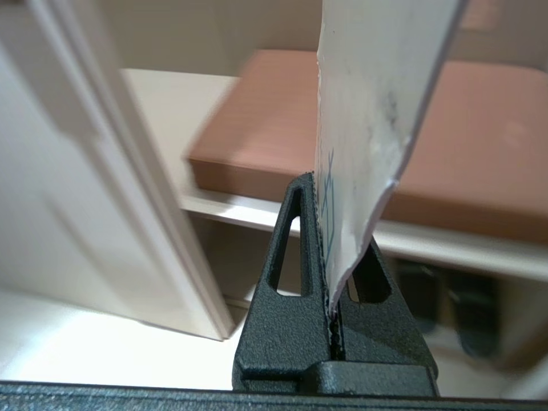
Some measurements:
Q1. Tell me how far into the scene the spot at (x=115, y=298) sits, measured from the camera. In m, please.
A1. Depth: 0.962 meters.

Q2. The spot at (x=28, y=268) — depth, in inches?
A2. The camera is 38.9 inches from the spot at (x=28, y=268).

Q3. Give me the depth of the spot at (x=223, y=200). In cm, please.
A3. It's about 74.2 centimeters away.

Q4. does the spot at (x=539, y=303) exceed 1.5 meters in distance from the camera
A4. No

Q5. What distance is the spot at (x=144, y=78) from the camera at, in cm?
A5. Somewhere near 109.1 centimeters.

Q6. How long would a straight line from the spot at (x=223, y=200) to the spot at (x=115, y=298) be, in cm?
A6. It comes to 45.8 centimeters.

